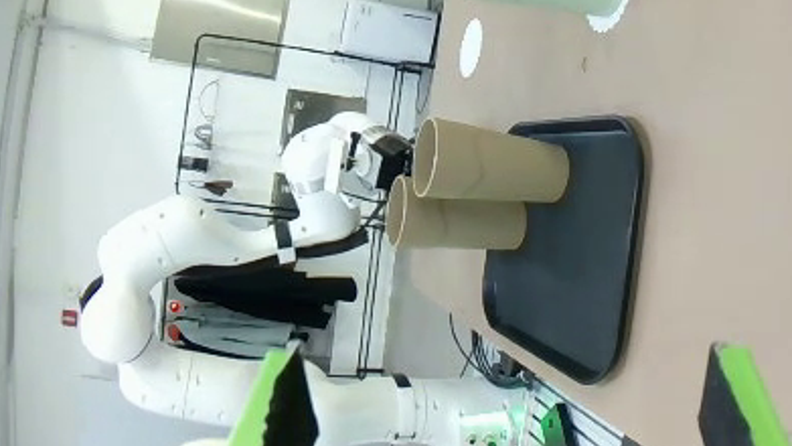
[request] With col = int(2 * x / width), which index would the black tray seen at (556, 294) get, column 0 or column 1?
[reply] column 1
[request] Suppose a toy car drives from the black tray seen at (556, 294) straight to the photo's left side. Does it have to cross the middle of the photo?
[reply] yes
